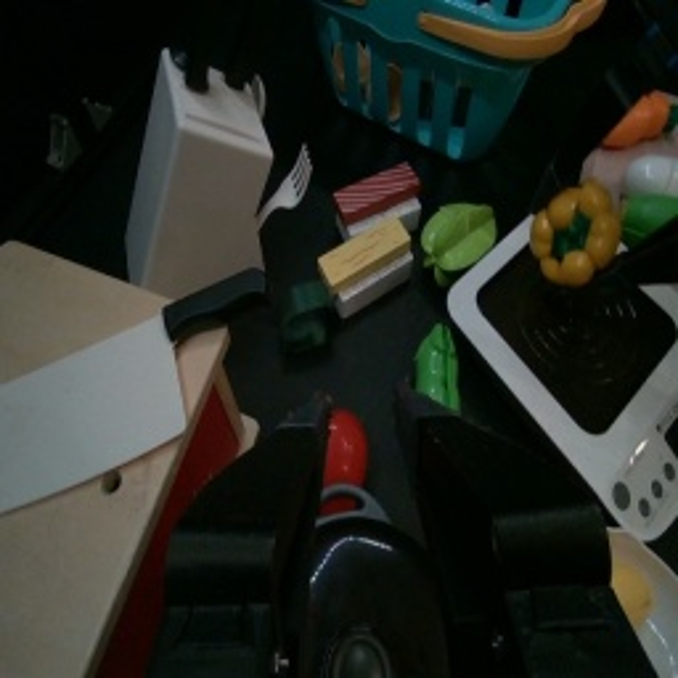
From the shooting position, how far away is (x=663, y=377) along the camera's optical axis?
1.018 ft

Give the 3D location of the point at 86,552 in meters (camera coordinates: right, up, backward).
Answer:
(-0.111, -0.069, -0.179)

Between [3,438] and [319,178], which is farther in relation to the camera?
[319,178]

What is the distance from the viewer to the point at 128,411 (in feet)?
0.670

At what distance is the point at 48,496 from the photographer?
18.8 centimetres

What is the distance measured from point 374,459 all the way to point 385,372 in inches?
2.28

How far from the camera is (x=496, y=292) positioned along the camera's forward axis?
1.121ft

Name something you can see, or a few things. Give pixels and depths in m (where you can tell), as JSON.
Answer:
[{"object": "wooden cutting board", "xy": [80, 374]}, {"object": "squash", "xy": [568, 237]}, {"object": "red toy", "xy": [340, 454], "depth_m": 0.291}, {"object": "white knife block", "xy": [199, 173]}]

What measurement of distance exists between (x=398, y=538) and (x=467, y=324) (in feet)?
0.462

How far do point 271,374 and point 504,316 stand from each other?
0.194 meters

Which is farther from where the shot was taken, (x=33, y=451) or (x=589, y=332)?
(x=589, y=332)

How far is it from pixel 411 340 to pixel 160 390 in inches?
8.53

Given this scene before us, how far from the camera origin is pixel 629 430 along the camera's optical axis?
11.61 inches

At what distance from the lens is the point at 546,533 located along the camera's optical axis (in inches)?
2.46

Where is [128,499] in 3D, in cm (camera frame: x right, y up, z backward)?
(-9.7, -5.4, -18.9)

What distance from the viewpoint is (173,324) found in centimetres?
21.5

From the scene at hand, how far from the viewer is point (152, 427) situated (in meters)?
0.202

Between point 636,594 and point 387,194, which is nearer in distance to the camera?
point 636,594
